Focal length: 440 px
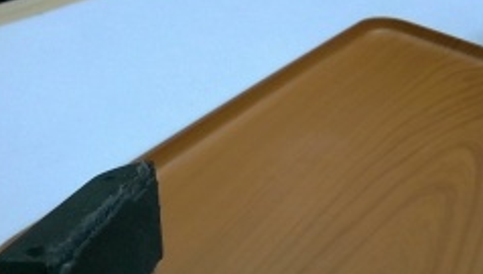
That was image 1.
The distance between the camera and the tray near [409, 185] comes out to 24.6cm.
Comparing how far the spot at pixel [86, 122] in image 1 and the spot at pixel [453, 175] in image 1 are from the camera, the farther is the spot at pixel [86, 122] in image 1.
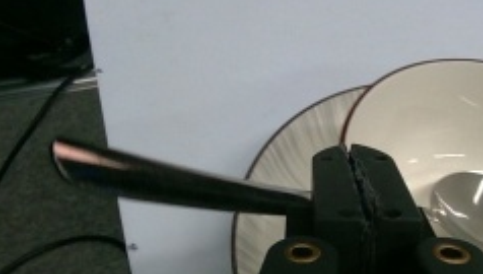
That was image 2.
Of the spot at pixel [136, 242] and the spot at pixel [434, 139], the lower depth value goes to the spot at pixel [434, 139].
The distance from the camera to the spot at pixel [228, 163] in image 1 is 26.7cm.
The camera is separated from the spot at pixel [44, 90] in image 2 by 130.1cm.
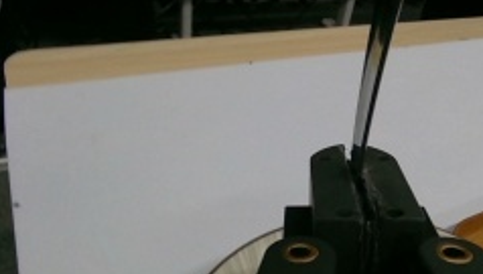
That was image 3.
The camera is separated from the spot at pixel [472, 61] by 48.6cm.
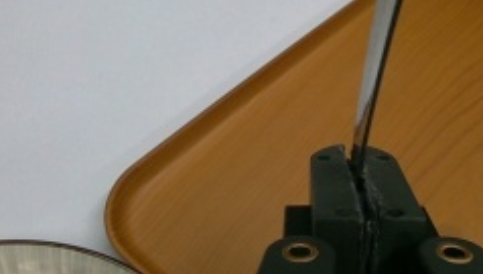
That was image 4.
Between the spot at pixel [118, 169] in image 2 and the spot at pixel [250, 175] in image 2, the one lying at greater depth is the spot at pixel [250, 175] in image 2.
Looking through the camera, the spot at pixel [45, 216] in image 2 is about 102.0cm away.
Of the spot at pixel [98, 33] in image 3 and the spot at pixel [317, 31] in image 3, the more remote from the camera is the spot at pixel [98, 33] in image 3.
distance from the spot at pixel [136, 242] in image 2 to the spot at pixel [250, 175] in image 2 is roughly 6.3cm
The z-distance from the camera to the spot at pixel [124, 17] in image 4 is 32.7cm.
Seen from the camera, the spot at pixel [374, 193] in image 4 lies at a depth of 8.6cm.
